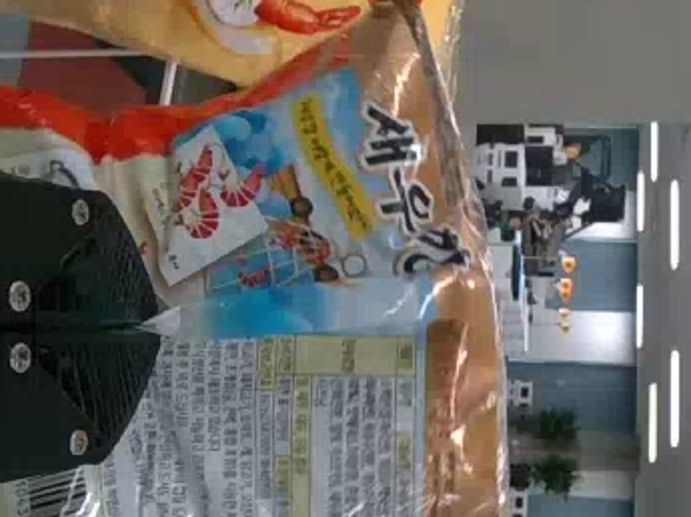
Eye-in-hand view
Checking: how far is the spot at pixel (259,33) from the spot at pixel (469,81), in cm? A string stretched from the spot at pixel (259,33) to the spot at pixel (469,81) would measure 194 cm.
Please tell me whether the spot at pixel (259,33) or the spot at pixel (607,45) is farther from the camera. Of the spot at pixel (259,33) and the spot at pixel (607,45), the one sitting further away is the spot at pixel (607,45).
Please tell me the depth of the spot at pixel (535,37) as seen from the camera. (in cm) Along the camera's viewing axis, the spot at pixel (535,37) is 195 cm out.
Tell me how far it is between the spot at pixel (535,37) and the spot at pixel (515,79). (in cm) The actual distance between the spot at pixel (535,37) and the spot at pixel (515,79) is close to 15 cm.
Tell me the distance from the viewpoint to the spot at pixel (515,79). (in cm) The distance from the camera to the spot at pixel (515,79) comes out to 208 cm.
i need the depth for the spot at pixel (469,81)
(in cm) The image puts the spot at pixel (469,81) at a depth of 212 cm.
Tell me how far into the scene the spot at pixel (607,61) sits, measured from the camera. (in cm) The scene depth at the spot at pixel (607,61) is 196 cm.
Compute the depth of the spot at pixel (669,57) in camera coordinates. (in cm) Looking through the camera, the spot at pixel (669,57) is about 191 cm away.
